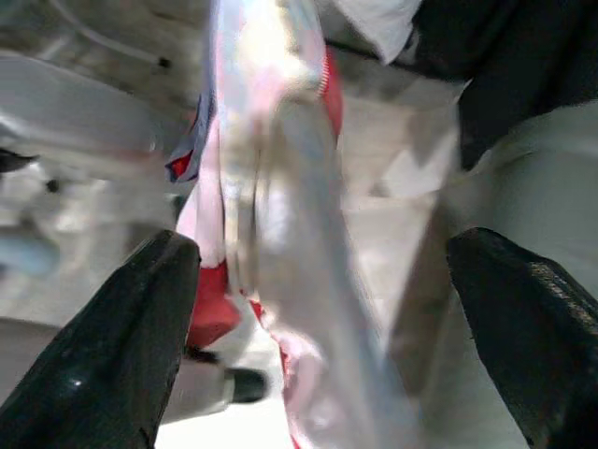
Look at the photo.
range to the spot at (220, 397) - 48.7 cm
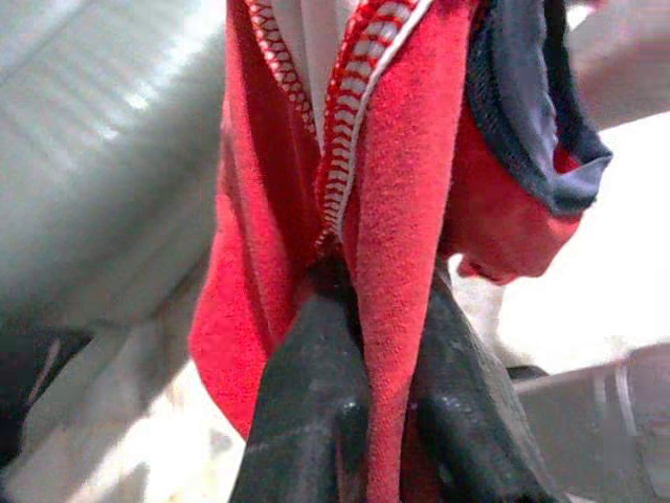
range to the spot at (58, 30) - 45.6 cm
